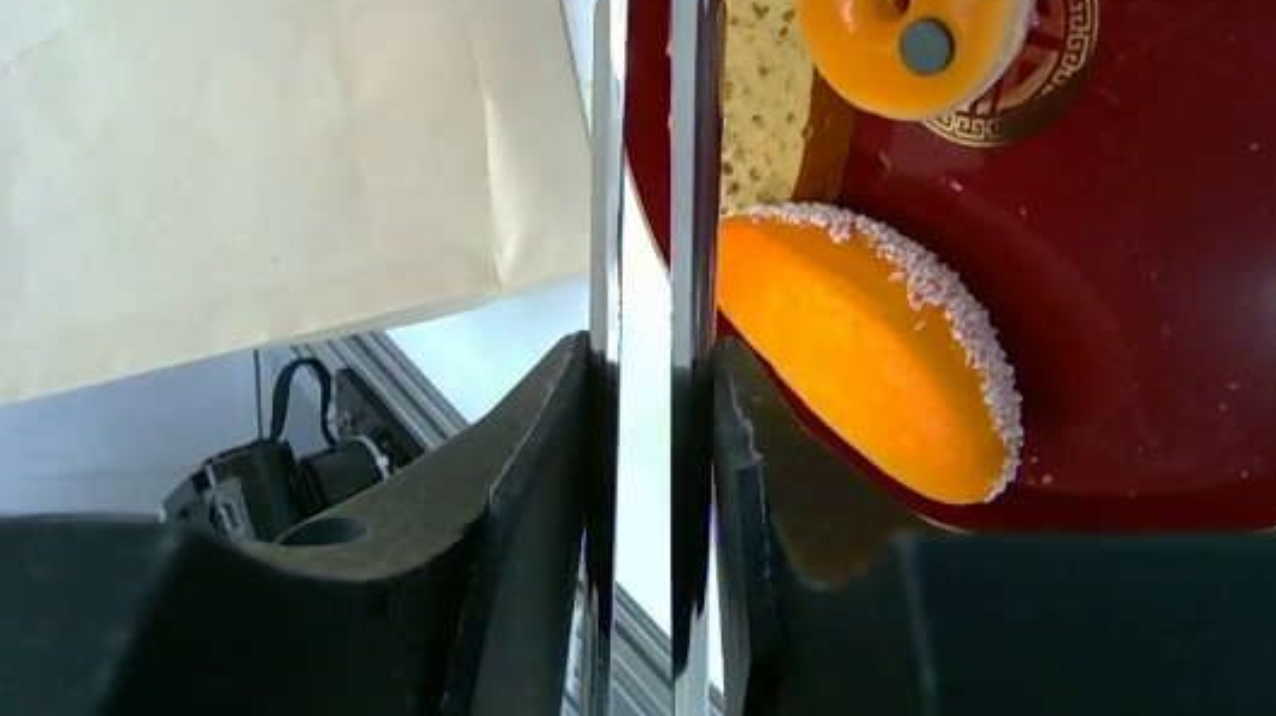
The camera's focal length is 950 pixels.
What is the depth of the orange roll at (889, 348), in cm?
28.6
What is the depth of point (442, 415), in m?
0.62
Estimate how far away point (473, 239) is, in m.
0.39
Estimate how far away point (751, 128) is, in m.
0.32
